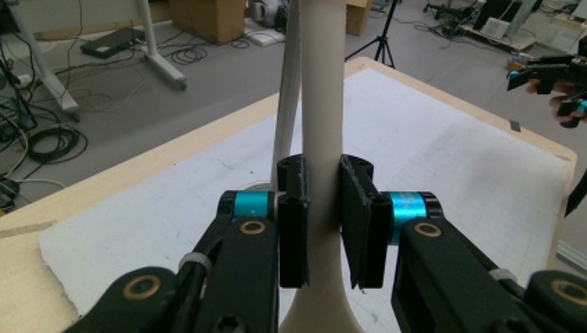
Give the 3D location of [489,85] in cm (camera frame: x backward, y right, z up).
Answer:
(-243.9, 160.1, 66.2)

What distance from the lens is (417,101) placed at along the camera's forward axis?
723 mm

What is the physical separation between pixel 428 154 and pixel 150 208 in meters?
0.494

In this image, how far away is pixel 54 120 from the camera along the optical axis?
145.0 cm

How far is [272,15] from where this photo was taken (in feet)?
8.062

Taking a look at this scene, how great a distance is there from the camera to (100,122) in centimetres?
147.7

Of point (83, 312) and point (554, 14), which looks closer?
point (83, 312)

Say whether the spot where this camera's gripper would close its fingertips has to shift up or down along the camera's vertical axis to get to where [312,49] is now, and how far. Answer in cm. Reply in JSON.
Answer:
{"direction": "up", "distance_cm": 4.3}

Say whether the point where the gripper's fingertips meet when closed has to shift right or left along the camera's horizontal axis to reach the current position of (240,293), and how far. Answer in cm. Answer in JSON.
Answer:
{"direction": "left", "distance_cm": 1.9}

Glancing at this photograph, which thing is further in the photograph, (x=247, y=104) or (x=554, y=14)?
(x=554, y=14)

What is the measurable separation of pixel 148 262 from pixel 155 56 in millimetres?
1871

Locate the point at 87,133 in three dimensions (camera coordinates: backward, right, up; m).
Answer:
(-1.416, -0.977, 0.154)

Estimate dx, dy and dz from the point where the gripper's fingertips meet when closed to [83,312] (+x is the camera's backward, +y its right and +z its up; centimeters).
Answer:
(-19.6, -22.8, -14.5)

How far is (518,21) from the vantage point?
3065 mm

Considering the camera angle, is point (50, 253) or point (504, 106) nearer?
point (50, 253)

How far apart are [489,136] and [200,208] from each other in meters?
0.621

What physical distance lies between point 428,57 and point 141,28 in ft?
7.820

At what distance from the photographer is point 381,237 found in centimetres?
7.7

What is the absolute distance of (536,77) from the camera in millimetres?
454

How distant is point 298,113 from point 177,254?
1.198ft

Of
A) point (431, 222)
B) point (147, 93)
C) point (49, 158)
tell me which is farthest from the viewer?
point (147, 93)

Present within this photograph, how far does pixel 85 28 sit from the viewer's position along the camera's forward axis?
6.773ft

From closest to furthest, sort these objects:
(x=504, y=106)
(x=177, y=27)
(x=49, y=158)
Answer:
(x=49, y=158) → (x=504, y=106) → (x=177, y=27)

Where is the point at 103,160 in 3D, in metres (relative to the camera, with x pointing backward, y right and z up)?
(-1.314, -0.838, 0.027)

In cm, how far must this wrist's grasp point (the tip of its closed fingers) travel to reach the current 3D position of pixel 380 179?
42.0

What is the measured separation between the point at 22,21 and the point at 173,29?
1.111 meters

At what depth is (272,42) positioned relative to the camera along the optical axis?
2.380m
